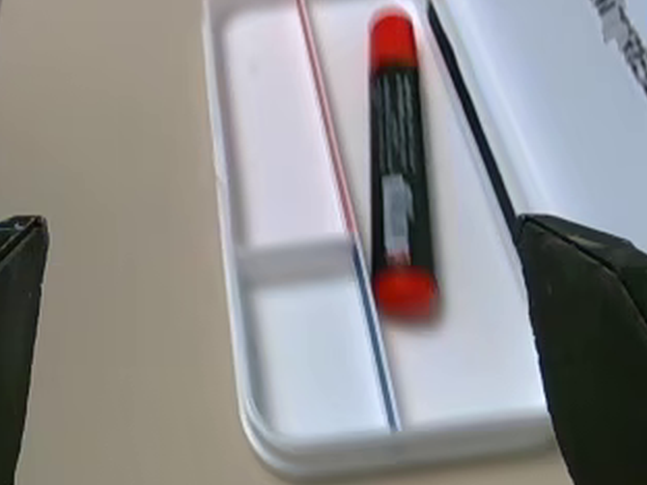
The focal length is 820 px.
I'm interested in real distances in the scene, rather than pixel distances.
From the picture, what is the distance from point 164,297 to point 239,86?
0.090 metres

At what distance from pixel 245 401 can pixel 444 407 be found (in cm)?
5.1

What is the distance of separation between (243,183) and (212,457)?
3.55 inches

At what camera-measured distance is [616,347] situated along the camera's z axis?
0.098 m

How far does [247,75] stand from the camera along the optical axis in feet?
0.956

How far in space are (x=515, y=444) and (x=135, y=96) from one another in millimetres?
172

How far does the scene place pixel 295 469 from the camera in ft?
0.680

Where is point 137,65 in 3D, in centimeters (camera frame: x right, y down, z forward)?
(-7.0, -6.6, 29.8)

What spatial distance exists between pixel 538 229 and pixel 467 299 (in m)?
0.121

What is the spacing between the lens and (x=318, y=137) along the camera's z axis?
274mm

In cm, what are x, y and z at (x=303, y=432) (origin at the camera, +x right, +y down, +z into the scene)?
(-0.6, 4.8, 21.2)

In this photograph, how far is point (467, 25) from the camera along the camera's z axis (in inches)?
11.54

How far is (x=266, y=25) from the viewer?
0.308m

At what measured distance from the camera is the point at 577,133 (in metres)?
0.244

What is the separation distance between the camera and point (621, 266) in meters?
0.102

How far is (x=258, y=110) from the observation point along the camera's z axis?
28.1 cm

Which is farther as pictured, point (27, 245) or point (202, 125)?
point (202, 125)

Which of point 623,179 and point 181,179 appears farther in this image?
point 181,179

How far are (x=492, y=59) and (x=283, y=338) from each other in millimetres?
123

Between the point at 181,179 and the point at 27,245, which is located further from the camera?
the point at 181,179

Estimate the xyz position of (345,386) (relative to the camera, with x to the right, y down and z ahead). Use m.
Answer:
(0.005, 0.038, 0.220)

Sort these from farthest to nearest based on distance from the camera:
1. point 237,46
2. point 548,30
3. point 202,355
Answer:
point 237,46 → point 548,30 → point 202,355

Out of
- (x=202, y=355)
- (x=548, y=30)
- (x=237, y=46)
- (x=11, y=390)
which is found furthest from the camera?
(x=237, y=46)
